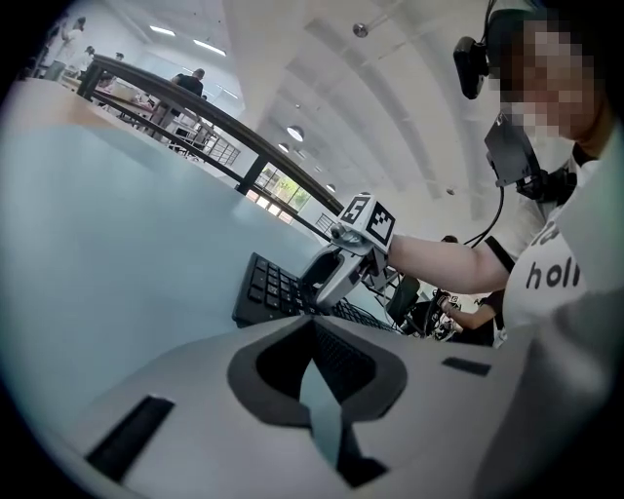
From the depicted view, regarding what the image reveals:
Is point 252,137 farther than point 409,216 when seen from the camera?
No

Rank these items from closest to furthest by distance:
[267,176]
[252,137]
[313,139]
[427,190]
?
[252,137], [427,190], [313,139], [267,176]

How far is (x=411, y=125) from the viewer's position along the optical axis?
2.44 metres

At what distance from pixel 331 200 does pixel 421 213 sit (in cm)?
553.7

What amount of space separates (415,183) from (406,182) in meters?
0.43

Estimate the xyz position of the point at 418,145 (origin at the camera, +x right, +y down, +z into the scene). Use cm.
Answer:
(272.9, -262.3, 284.3)

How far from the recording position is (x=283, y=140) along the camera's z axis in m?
6.10

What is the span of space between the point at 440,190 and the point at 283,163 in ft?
17.24

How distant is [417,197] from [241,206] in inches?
249.71

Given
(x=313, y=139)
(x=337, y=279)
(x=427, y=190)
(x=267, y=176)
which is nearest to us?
(x=337, y=279)

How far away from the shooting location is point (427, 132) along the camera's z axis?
90.05 inches

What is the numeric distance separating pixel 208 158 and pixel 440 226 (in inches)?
235.29

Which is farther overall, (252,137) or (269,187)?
(269,187)

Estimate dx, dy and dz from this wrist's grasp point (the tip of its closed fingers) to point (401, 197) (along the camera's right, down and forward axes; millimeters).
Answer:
(3708, -2165, 5345)

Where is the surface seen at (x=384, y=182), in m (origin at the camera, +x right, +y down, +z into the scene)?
(3.060, -2.757, 5.588)

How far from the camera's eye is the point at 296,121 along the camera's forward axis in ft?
15.32

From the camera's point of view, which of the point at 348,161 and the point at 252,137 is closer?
the point at 252,137

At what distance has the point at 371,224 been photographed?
0.650 ft

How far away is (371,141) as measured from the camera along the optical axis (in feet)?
12.79

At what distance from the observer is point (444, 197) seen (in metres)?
3.73

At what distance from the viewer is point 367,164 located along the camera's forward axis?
5.14m

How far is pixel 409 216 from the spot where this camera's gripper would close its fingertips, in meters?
6.44

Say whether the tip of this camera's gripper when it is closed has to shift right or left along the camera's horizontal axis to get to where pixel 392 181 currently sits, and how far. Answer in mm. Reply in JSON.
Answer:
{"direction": "right", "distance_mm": 3197}

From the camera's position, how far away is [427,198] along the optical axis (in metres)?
4.46

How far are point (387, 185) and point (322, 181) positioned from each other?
3.36 meters

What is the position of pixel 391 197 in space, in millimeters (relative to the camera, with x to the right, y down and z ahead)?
(3505, -2236, 5896)
